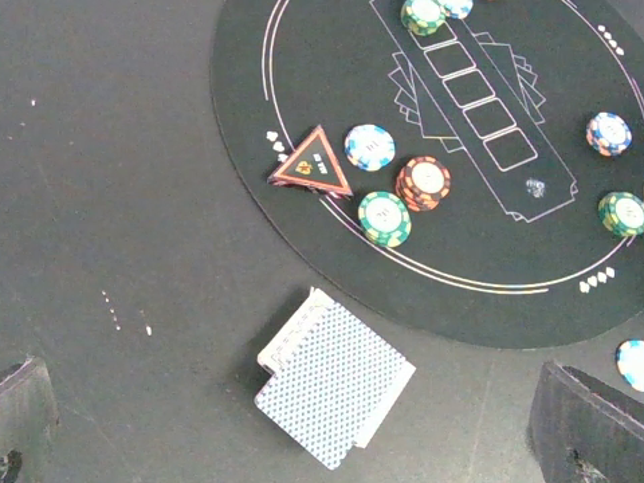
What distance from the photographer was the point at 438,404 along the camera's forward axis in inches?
15.44

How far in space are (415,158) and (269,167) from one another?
12.2 cm

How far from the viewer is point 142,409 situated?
0.342m

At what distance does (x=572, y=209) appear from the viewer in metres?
0.481

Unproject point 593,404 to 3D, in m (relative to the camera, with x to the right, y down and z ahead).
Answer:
(0.041, 0.025, 0.084)

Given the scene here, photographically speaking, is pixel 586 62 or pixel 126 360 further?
pixel 586 62

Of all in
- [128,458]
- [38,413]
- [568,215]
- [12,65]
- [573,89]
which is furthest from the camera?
[573,89]

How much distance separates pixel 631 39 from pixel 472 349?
0.417m

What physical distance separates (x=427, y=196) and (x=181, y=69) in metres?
0.233

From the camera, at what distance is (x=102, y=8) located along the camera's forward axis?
17.25 inches

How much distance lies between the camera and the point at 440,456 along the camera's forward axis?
38.0 centimetres

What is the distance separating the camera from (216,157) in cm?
41.6

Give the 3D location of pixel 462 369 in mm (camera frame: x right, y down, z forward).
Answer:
(104, 95, 406)

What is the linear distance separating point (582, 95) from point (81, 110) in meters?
0.475

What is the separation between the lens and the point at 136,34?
43.7 centimetres

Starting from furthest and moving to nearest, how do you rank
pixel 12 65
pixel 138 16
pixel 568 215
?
pixel 568 215
pixel 138 16
pixel 12 65

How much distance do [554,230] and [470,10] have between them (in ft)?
0.780

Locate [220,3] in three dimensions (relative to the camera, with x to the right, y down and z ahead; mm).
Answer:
(-94, -220, 471)

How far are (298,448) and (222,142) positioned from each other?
23.7 cm

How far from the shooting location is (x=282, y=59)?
0.464m

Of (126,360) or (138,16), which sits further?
(138,16)

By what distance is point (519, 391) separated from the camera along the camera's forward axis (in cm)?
41.1
